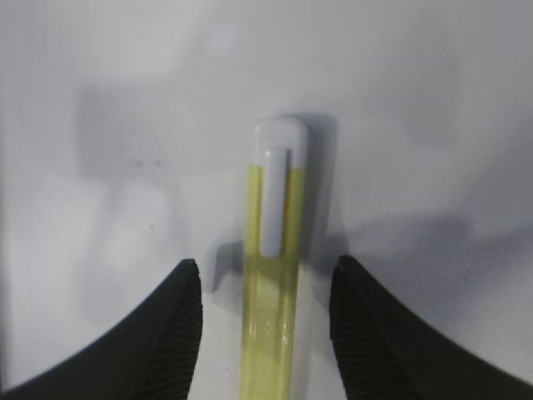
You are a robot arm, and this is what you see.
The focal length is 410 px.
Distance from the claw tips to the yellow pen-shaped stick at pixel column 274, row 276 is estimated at 7 mm.
